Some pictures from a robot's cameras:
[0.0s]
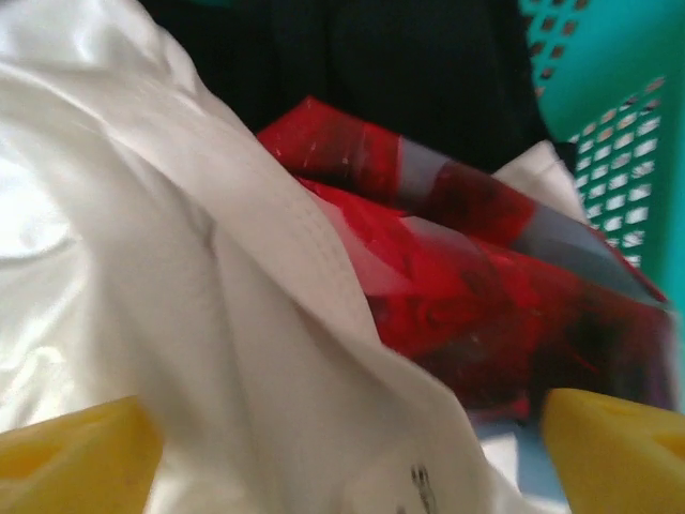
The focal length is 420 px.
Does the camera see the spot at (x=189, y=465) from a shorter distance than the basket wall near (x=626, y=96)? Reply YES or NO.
YES

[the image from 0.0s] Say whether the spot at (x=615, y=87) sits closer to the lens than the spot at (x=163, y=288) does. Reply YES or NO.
NO

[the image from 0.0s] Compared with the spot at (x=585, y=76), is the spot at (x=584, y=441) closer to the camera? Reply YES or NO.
YES

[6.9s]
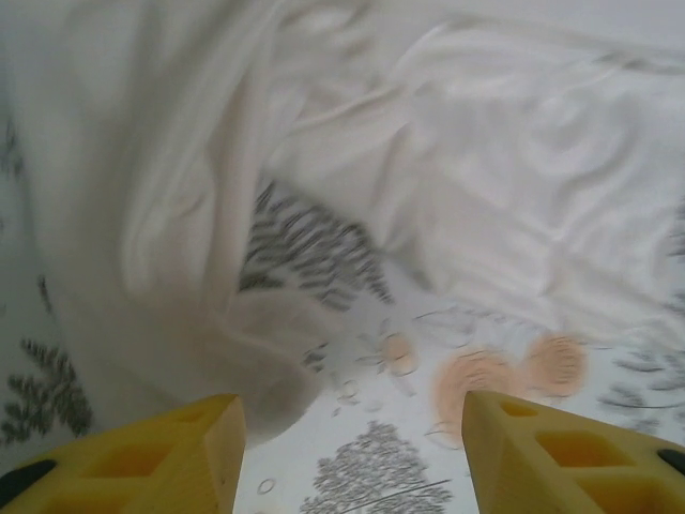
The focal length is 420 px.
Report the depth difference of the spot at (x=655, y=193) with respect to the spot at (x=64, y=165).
6.0 centimeters

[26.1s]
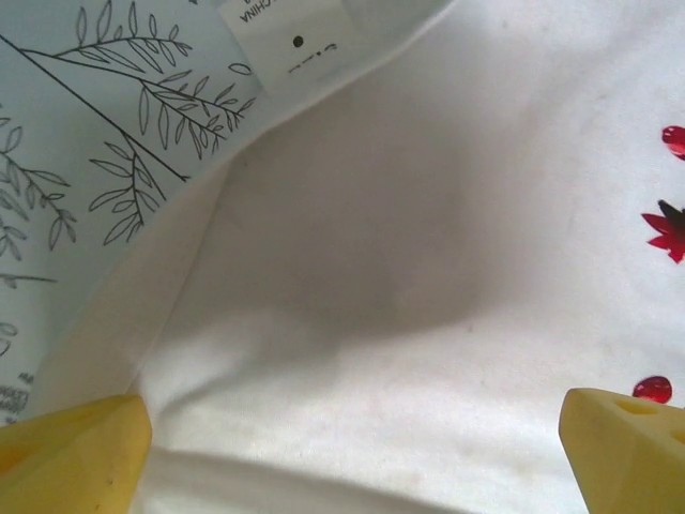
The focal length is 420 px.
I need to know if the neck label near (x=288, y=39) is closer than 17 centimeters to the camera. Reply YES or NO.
YES

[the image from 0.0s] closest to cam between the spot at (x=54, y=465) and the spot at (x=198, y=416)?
The spot at (x=54, y=465)

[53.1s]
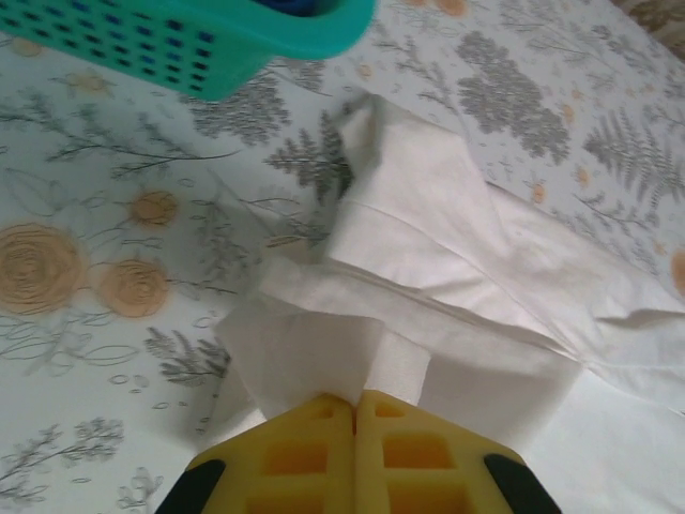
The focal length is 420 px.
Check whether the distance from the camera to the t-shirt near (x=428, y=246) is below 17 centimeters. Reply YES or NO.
NO

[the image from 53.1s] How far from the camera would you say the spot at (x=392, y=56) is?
28.7 centimeters

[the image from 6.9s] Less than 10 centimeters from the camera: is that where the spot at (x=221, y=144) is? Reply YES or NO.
NO

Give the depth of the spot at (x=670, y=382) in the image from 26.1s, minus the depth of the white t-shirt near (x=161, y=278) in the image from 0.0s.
4.2 centimeters

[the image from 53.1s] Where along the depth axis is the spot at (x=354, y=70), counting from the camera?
27.0 centimeters

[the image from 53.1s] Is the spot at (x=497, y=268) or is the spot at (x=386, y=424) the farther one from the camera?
The spot at (x=497, y=268)

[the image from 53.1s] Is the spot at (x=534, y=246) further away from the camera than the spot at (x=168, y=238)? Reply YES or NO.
YES

